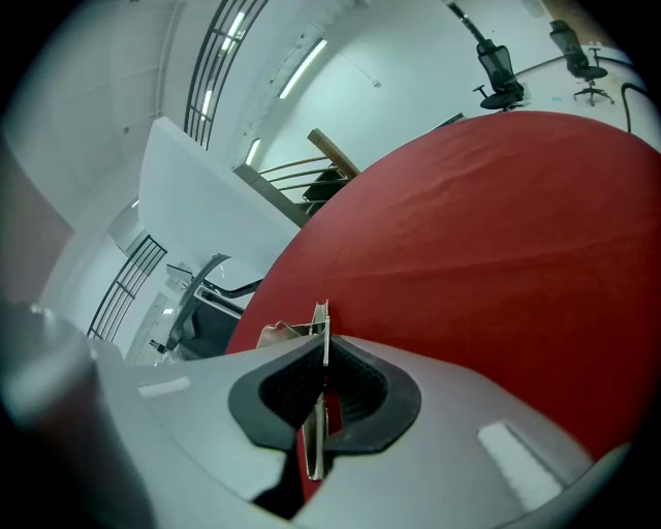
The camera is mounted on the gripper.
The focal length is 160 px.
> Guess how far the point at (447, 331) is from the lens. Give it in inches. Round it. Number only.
3
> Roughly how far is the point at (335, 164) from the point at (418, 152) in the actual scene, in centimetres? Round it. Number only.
198
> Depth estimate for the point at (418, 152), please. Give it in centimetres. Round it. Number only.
28
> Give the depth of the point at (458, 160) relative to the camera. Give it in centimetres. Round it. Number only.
17
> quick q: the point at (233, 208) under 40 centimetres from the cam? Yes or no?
no
